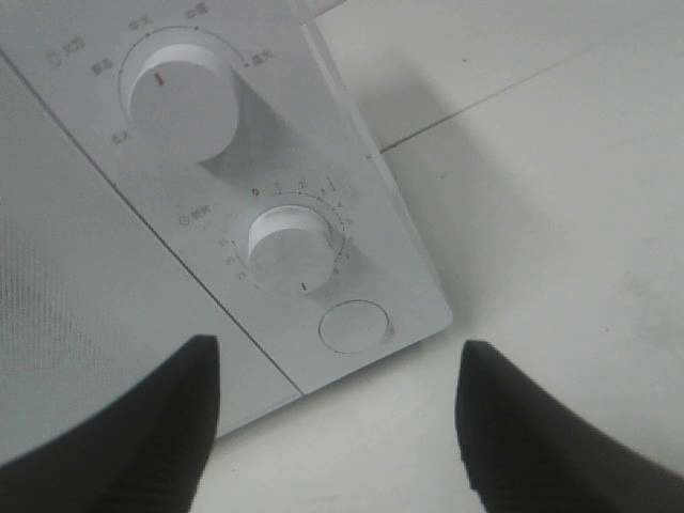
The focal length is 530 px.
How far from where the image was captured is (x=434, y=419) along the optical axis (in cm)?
26.0

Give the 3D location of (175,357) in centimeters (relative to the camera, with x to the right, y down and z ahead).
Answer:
(-3.2, 2.3, 10.2)

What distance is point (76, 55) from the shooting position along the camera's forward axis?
184mm

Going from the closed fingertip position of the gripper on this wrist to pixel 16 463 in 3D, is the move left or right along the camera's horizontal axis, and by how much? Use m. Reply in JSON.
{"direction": "left", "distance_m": 0.041}

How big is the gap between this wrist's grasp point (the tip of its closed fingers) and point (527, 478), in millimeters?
45

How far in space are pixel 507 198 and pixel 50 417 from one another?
11.58 inches

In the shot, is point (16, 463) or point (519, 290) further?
point (519, 290)

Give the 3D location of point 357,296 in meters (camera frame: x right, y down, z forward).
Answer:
(0.007, 0.029, 0.257)

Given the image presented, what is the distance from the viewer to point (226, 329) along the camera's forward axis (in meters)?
0.259

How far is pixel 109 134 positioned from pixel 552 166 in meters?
0.276

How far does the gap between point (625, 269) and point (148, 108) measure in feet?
0.763

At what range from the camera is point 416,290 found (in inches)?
10.27

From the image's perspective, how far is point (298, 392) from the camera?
28.8 centimetres

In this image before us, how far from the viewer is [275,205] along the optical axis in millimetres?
225

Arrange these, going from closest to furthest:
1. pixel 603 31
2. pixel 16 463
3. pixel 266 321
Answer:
pixel 16 463
pixel 266 321
pixel 603 31

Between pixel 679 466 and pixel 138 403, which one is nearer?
pixel 138 403

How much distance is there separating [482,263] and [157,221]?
0.190 m

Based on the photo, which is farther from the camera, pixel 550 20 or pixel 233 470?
pixel 550 20

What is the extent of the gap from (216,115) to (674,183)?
0.253 meters

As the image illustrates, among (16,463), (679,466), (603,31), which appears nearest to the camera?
(16,463)

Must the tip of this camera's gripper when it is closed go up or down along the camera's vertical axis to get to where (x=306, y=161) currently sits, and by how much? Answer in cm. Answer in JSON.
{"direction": "up", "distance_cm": 6.2}

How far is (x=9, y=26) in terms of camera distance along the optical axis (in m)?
0.177

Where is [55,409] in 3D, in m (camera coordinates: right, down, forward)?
(-0.145, 0.087, 0.272)

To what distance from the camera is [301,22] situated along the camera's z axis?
7.60 inches

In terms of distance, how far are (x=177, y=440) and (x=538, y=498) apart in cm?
5.8

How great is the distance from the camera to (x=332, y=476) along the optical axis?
262 millimetres

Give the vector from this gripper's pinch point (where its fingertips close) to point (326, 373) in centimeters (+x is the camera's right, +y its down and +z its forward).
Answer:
(-0.9, 4.1, 16.2)
